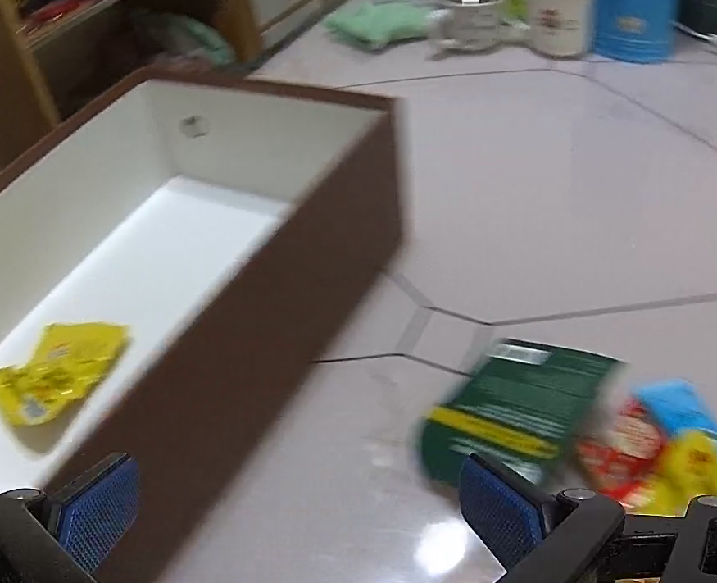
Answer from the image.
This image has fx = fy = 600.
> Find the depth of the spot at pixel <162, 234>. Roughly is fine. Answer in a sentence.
The camera is separated from the spot at pixel <162, 234> by 0.49 meters.
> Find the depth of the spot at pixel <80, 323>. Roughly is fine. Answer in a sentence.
The camera is separated from the spot at pixel <80, 323> by 0.41 meters.
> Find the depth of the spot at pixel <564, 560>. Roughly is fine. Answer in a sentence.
The camera is separated from the spot at pixel <564, 560> by 0.07 meters.
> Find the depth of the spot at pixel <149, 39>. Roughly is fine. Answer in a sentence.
The camera is separated from the spot at pixel <149, 39> by 1.25 meters.
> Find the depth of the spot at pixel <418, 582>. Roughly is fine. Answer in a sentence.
The camera is separated from the spot at pixel <418, 582> by 0.28 meters.
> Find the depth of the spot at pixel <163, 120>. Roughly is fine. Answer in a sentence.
The camera is separated from the spot at pixel <163, 120> by 0.51 meters.
